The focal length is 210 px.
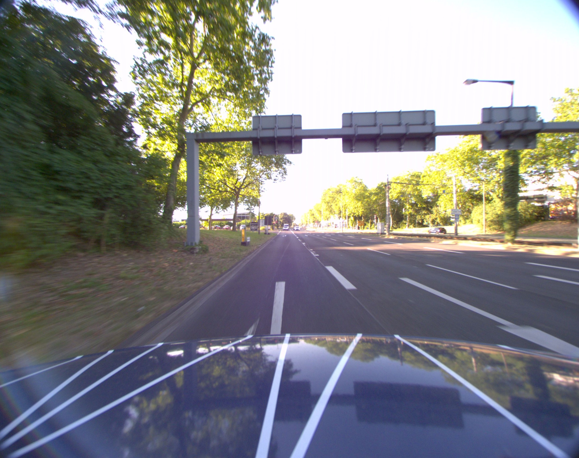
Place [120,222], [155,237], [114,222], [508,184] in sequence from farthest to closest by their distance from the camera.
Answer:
[508,184] > [155,237] > [120,222] > [114,222]

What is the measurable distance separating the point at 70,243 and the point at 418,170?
3046 inches

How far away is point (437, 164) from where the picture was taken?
49.2 metres

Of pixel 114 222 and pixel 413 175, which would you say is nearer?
pixel 114 222

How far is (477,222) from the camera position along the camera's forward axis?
137 ft

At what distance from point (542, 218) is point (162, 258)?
5457 centimetres

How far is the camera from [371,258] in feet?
31.9

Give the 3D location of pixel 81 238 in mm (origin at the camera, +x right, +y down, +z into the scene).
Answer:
(-6404, 281, 6486)

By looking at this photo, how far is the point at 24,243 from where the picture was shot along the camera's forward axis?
417cm

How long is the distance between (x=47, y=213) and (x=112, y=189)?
1637 millimetres

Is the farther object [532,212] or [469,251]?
[532,212]

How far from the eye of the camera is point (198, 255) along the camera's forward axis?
9820 mm

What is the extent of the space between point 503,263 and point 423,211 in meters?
68.6

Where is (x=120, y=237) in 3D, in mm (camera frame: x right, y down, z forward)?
(-5778, 288, 7194)

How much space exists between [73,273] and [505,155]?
20741mm

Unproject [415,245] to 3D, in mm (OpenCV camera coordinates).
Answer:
(8809, 1122, 14904)

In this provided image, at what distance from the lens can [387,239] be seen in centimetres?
2135

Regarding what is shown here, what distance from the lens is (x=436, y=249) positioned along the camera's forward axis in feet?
40.9

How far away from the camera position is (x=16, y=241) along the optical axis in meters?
4.63

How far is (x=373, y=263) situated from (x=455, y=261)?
3.30 metres

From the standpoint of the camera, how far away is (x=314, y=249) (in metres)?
13.3

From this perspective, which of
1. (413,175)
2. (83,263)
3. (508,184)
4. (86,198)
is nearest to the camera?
(83,263)

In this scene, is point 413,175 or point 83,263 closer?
point 83,263
